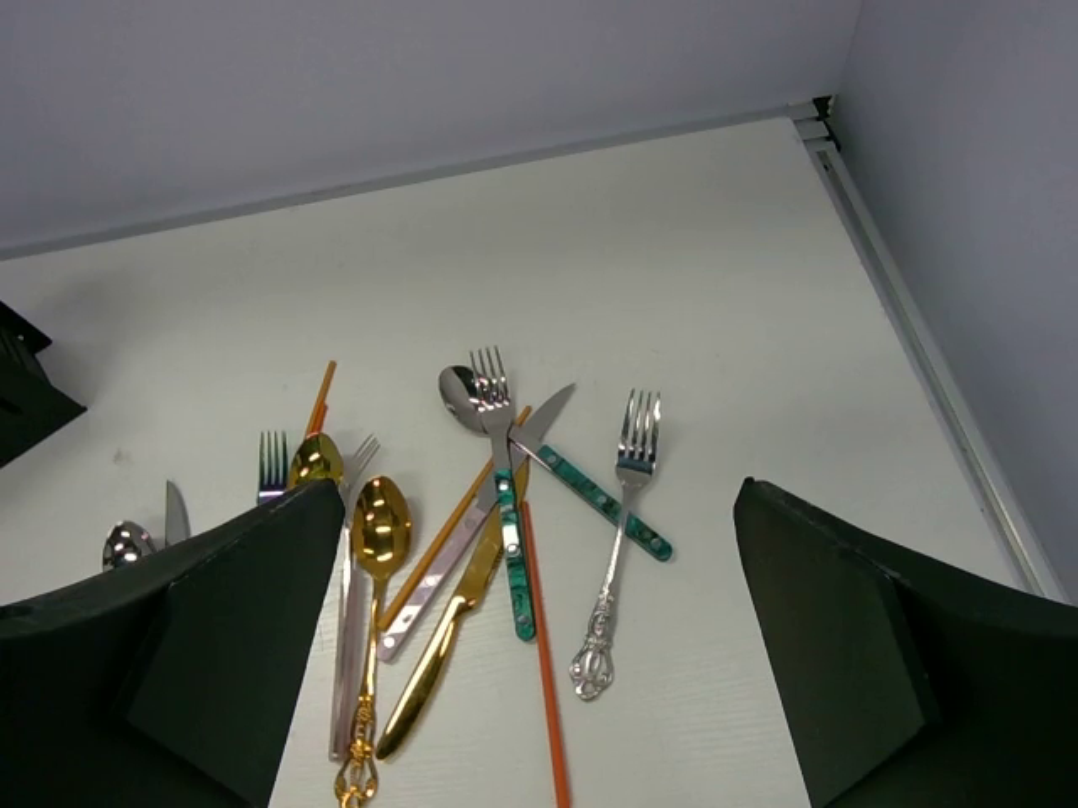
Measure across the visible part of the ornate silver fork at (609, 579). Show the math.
True span ≈ 21.3 cm
Edges: (585, 700), (648, 393)
Apparent span = √((648 − 585)² + (700 − 393)²) = 313 px
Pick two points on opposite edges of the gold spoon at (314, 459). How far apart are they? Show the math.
True span ≈ 3.4 cm
Edges: (292, 462), (341, 457)
Apparent span = √((341 − 292)² + (462 − 457)²) = 49 px
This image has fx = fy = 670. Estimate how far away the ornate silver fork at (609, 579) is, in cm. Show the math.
Depth = focal length × true span / apparent span = 670 × 21.3 / 313 = 45.6 cm
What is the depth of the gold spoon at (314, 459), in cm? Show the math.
Depth = focal length × true span / apparent span = 670 × 3.4 / 49 = 46.5 cm
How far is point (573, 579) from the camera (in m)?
0.429
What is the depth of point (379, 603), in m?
0.436
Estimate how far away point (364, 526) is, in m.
0.443
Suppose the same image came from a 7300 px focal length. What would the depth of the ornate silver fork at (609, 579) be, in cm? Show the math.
Depth = focal length × true span / apparent span = 7300 × 21.3 / 313 = 496.8 cm
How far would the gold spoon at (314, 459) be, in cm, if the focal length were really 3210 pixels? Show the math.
Depth = focal length × true span / apparent span = 3210 × 3.4 / 49 = 222.7 cm
